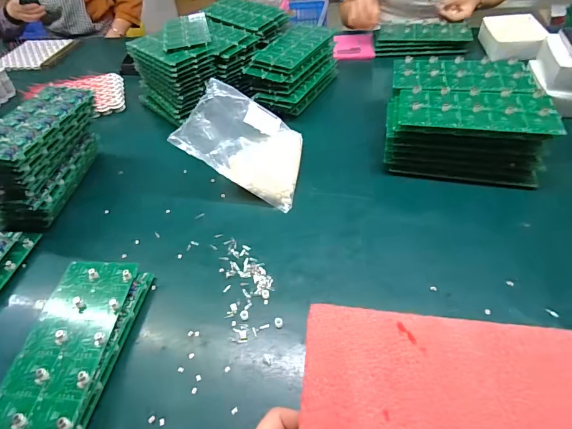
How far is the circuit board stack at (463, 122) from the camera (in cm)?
65.2
